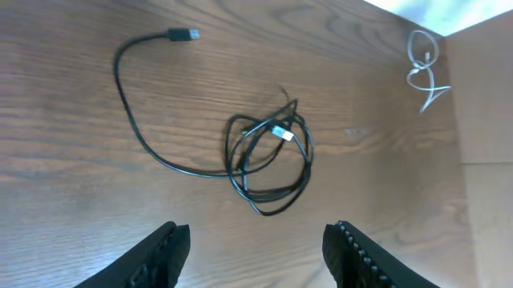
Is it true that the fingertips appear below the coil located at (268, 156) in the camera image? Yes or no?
Yes
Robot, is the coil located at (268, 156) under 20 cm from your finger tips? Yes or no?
No
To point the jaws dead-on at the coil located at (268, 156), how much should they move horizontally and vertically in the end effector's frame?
Right by 1.6 cm; down by 12.3 cm
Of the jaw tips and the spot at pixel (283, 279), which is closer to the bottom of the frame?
The spot at pixel (283, 279)
